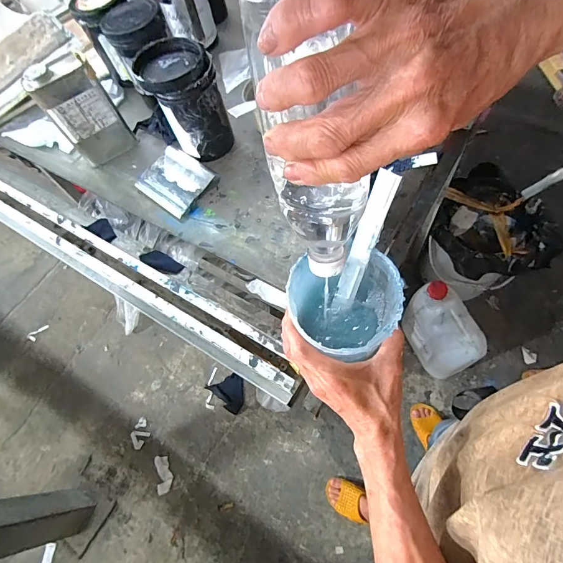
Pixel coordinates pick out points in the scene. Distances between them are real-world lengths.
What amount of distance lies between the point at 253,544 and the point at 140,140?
3.704 feet

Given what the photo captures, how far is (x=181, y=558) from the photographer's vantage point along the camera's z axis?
102.6cm

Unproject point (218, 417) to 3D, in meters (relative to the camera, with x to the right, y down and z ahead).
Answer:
(-0.212, 0.460, 1.193)

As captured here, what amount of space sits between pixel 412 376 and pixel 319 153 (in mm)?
1157

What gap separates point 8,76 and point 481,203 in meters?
1.241

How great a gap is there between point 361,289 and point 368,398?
0.112 meters

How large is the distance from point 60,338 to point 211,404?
2.122 ft

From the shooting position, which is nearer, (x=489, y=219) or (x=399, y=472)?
(x=399, y=472)

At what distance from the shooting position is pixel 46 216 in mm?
622

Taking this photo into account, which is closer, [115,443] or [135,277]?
[135,277]

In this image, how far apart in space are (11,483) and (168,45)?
138.2cm

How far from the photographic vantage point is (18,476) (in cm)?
115.9

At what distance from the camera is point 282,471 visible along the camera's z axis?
110.1 cm

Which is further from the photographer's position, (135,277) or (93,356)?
(93,356)

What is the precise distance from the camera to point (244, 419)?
1.181 meters

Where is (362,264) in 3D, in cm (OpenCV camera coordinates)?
(8.3, -1.7, 35.7)

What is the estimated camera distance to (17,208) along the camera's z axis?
25.28 inches

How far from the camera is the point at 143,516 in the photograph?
1.079m

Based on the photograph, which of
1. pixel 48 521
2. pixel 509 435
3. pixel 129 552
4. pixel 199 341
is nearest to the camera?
pixel 509 435

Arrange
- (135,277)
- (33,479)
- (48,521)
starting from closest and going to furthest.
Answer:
(135,277)
(48,521)
(33,479)

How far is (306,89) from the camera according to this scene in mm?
158

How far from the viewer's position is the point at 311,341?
303mm

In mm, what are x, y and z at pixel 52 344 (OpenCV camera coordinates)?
(-865, 238, 1338)
